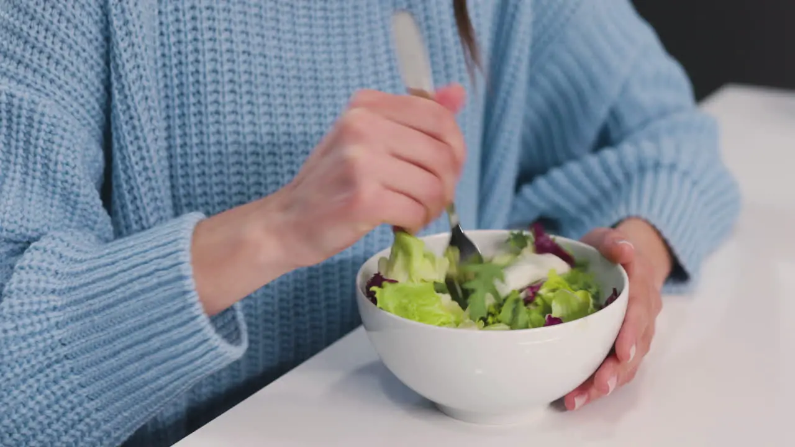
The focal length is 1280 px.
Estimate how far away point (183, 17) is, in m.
0.888
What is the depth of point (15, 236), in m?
0.776
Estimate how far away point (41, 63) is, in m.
0.800
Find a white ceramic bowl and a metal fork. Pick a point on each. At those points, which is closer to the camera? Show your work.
White ceramic bowl: pixel (494, 354), depth ~ 69.0 cm
Metal fork: pixel (423, 87), depth ~ 77.2 cm
Depths: 69.0 < 77.2
Closer to the camera: white ceramic bowl
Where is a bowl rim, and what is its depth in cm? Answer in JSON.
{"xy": [527, 330], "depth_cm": 68.7}
